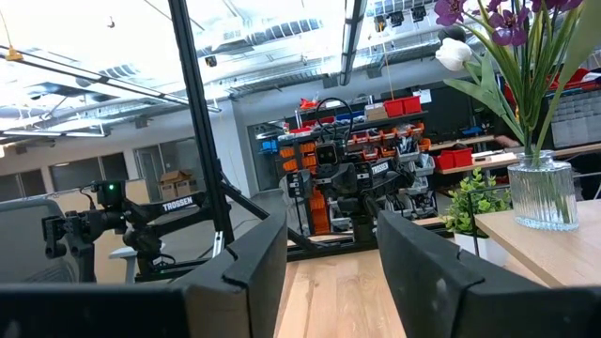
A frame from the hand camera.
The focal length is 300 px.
(1) Is the dark flower at column 510, row 36 less than 5 inches away from the gripper tips or not? (yes/no)
Solution: no
